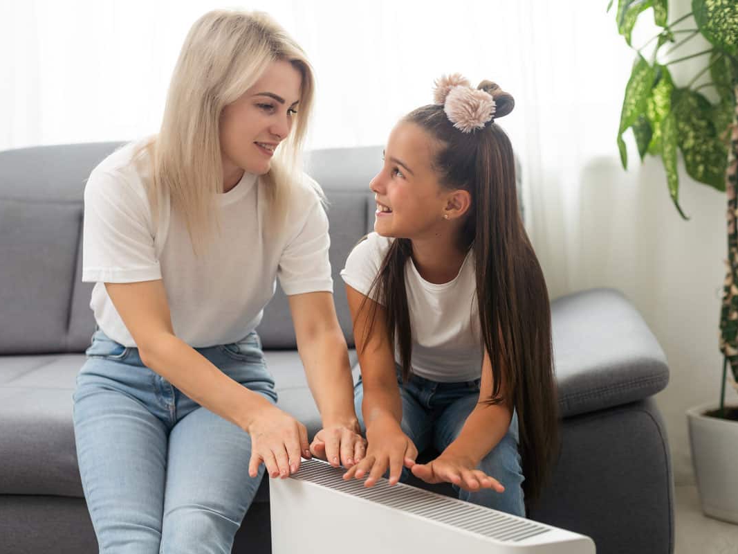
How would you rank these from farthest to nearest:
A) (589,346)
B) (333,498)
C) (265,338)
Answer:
(265,338) → (589,346) → (333,498)

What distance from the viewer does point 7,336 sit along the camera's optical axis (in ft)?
6.82

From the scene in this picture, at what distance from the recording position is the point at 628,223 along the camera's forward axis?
2317 mm

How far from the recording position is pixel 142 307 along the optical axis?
1.35 m

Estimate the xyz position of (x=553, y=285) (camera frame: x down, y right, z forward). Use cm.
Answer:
(2, 53, 238)

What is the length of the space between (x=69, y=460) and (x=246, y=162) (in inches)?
24.9

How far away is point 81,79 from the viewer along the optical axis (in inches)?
98.6

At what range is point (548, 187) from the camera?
2.33 m

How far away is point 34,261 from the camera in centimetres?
211

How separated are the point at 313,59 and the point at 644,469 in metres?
1.45

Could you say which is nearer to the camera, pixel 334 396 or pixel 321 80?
pixel 334 396

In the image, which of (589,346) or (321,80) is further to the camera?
(321,80)

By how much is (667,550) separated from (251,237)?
99 centimetres

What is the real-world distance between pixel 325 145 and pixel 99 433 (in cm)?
132

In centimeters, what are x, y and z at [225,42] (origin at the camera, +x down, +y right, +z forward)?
(-38, -23, 133)

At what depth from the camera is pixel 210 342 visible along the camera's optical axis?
151cm

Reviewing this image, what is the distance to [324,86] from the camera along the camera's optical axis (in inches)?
94.6

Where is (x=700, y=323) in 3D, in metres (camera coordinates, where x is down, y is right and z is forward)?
(0.13, 0.92, 2.33)

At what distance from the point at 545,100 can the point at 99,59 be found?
1323 mm

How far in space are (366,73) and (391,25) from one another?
0.15 m

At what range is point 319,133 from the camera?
7.96ft

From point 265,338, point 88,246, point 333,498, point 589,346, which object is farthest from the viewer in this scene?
point 265,338

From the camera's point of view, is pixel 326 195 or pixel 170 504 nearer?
pixel 170 504
